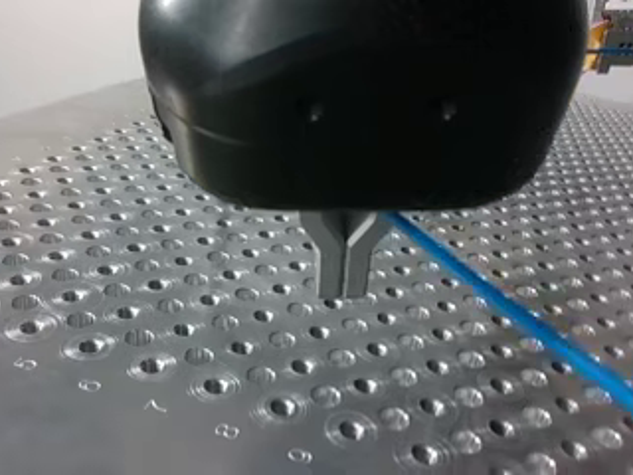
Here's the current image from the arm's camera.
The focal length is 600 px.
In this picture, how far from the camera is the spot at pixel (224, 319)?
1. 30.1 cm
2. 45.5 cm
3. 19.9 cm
3
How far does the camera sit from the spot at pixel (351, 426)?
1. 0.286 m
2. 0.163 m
2
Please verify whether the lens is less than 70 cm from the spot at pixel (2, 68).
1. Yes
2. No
2
